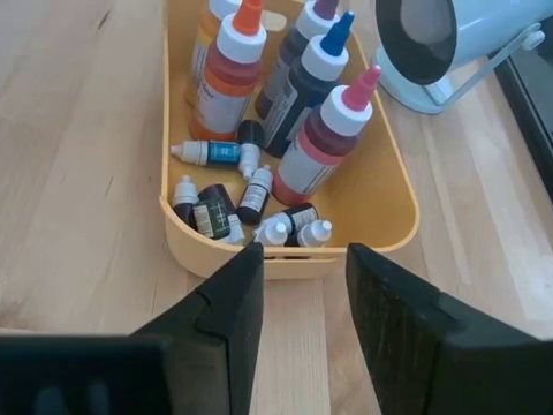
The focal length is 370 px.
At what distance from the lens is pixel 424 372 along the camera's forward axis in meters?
0.06

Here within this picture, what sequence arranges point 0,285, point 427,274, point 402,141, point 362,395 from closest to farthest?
point 0,285 < point 362,395 < point 427,274 < point 402,141

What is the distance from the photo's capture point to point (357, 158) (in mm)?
266

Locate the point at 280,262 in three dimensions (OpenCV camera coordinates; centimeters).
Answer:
(0.2, 3.0, 20.3)

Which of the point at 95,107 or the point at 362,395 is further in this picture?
the point at 95,107

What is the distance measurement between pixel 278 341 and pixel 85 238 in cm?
13.4

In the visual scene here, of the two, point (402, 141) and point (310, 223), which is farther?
point (402, 141)

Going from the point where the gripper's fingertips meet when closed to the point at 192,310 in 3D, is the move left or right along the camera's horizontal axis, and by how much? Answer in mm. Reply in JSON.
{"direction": "left", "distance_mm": 24}

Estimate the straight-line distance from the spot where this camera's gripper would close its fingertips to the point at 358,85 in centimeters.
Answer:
13.3

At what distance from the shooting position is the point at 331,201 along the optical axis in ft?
0.96

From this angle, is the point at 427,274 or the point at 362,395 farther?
the point at 427,274

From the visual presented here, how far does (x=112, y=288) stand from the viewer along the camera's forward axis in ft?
0.71

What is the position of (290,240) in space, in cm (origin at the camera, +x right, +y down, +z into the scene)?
(1.0, 2.3, 26.2)

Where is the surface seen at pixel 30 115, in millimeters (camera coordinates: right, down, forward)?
(-168, -63, 251)

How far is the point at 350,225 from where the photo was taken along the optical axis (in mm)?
269

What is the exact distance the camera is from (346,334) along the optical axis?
0.832 feet

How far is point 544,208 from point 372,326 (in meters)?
0.42

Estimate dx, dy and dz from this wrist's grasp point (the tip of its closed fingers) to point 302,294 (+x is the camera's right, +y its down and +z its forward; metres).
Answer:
(0.009, 0.041, 0.148)

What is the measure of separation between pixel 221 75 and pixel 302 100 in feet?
0.19

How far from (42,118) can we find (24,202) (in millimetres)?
67

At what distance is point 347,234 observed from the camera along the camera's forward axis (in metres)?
0.27

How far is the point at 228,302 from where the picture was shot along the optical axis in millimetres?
70

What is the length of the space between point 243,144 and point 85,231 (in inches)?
4.85

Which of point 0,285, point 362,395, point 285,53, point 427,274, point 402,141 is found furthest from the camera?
point 402,141

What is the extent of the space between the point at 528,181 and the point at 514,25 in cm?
18.0

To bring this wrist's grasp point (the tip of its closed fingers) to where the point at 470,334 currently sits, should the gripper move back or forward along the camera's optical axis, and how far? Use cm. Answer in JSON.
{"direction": "back", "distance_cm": 5.0}

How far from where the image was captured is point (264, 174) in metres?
0.27
